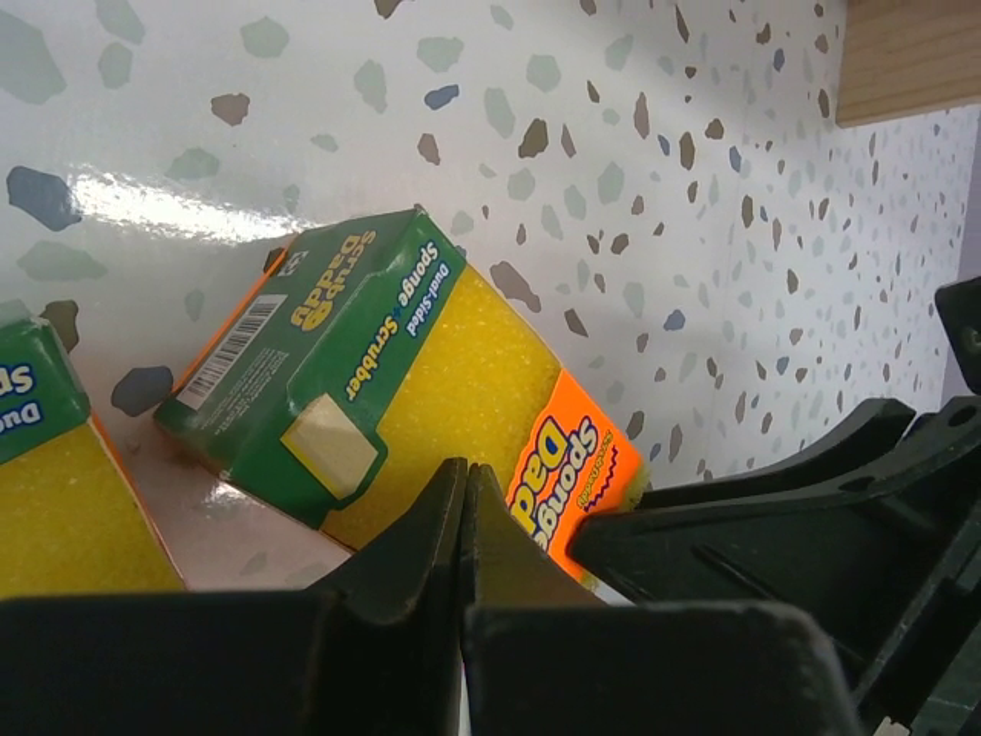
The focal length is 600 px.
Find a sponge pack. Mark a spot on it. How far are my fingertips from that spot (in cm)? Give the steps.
Where the fingertips would meet: at (467, 471), depth ~ 14.8 cm
Sponge pack: at (373, 361), depth ~ 12.9 cm
Forward = object depth - fingertip depth = 12.9 - 14.8 = -1.9 cm
Right of the fingertips ~ -1.9 cm
Down from the fingertips ~ -2.7 cm
Distance = sqrt(forward**2 + right**2 + down**2) = sqrt((-1.9)**2 + (-1.9)**2 + (-2.7)**2) = 3.8 cm
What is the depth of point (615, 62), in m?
0.267
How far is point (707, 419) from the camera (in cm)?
34.7
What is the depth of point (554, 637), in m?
0.032
